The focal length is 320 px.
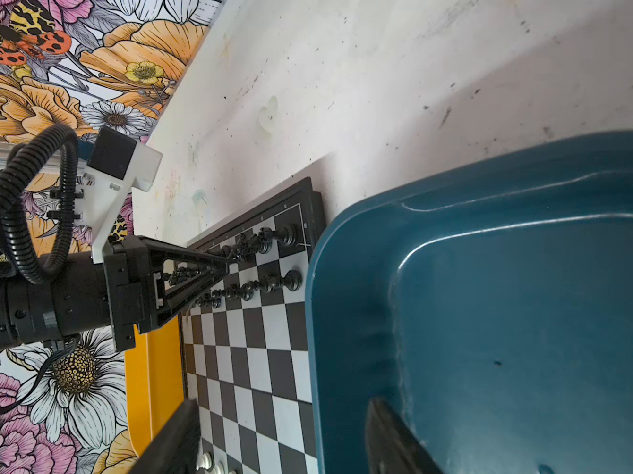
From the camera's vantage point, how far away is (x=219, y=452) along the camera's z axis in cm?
35.6

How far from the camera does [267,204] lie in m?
0.285

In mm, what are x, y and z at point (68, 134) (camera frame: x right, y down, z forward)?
(-152, -59, 177)

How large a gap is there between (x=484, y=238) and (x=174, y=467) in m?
0.162

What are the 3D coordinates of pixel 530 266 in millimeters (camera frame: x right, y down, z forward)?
(97, 13, 158)

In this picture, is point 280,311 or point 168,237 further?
point 168,237

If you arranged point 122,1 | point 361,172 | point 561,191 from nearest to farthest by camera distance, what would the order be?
point 561,191, point 361,172, point 122,1

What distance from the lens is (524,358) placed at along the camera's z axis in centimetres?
16.0

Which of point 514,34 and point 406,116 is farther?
point 406,116

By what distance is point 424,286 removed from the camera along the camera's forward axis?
0.635 feet

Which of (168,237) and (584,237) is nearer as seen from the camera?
(584,237)

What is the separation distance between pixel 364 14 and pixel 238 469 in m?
0.404

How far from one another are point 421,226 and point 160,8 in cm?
46.0

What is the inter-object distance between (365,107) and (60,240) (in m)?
0.235

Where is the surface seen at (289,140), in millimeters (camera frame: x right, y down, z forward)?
(-27, -84, 293)

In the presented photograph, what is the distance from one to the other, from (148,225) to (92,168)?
477 millimetres

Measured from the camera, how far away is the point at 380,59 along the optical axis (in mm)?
221

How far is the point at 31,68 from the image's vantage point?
0.458m

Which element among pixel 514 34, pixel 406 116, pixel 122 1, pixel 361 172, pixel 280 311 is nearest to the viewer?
pixel 514 34

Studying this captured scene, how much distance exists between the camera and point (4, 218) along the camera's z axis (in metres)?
0.143

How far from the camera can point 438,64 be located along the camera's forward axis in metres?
0.193

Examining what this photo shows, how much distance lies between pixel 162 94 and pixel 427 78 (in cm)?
55.7

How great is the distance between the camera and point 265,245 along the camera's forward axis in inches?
10.95
